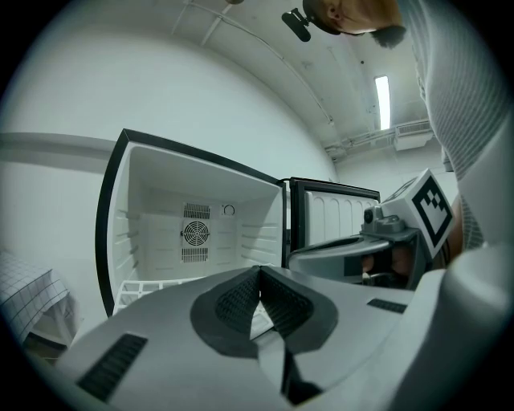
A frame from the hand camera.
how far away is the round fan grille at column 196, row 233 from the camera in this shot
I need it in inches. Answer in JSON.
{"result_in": 14.7}

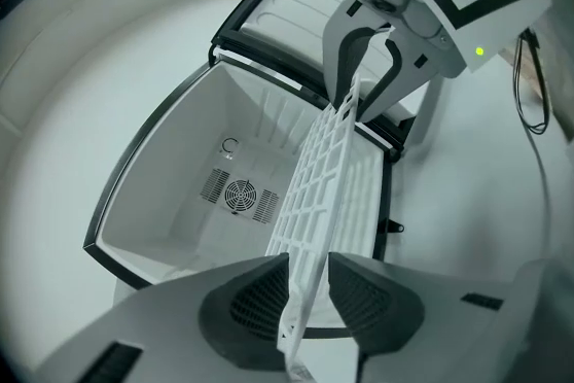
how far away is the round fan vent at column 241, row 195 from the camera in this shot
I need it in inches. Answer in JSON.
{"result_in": 15.1}

